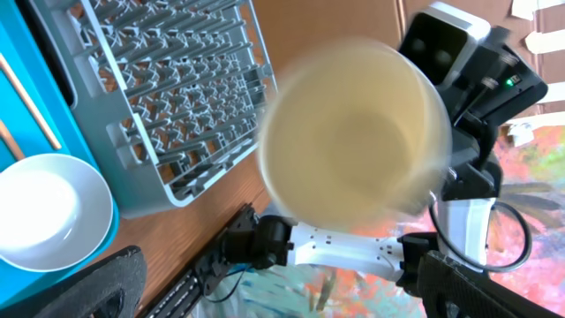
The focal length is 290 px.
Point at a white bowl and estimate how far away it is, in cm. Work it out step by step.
Location: (56, 195)
Edge pixels: (56, 154), (56, 269)
Apparent size = 269 − 154 = 115 px
Real size ≈ 12.2 cm
Distance from the camera = focal length × real size / apparent size = 290 × 12.2 / 115 = 30.8 cm
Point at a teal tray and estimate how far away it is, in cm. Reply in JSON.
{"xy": [22, 283], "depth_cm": 29.5}
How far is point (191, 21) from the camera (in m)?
0.535
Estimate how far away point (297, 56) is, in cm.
94.1
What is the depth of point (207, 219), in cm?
57.4
